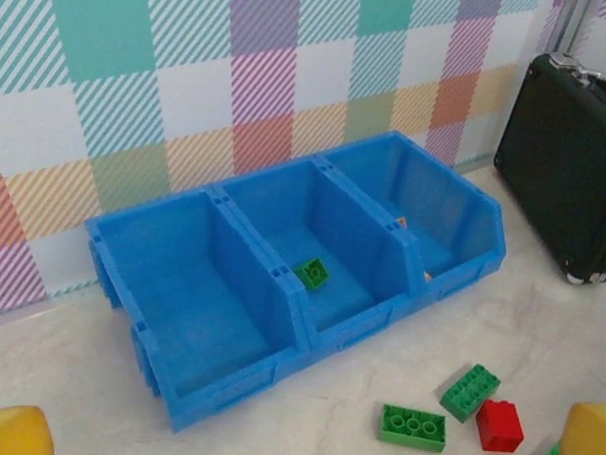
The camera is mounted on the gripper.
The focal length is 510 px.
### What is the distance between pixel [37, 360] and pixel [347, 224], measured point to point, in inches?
roughly 15.5 in

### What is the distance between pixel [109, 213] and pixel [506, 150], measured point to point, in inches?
roughly 25.2 in

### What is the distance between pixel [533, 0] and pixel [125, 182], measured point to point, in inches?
roughly 26.5 in

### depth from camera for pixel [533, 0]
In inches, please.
roughly 31.4 in

